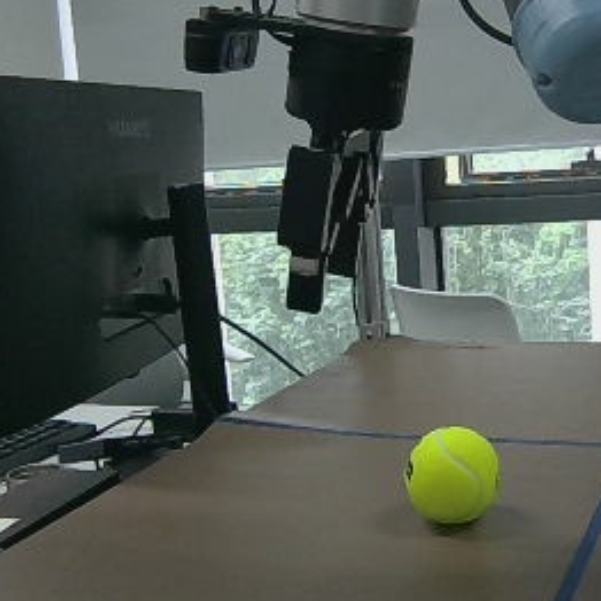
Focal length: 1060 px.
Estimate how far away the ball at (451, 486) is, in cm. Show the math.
Actual size ≈ 6.5 cm
Endpoints: (451, 427), (451, 524)
Size in pixels = 524 - 427 = 97 px
Distance from the camera = focal length · actual size / size in pixels = 1060 · 6.5 / 97 = 71.0 cm
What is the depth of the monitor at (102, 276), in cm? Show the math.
Actual size ≈ 31.6 cm
Endpoints: (96, 84), (106, 391)
Size in pixels = √((106 - 96)² + (391 - 84)²) = 307 px
Distance from the camera = focal length · actual size / size in pixels = 1060 · 31.6 / 307 = 109.1 cm
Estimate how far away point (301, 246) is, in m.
0.632
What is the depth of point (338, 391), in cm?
113.1
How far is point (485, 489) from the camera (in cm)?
73.8
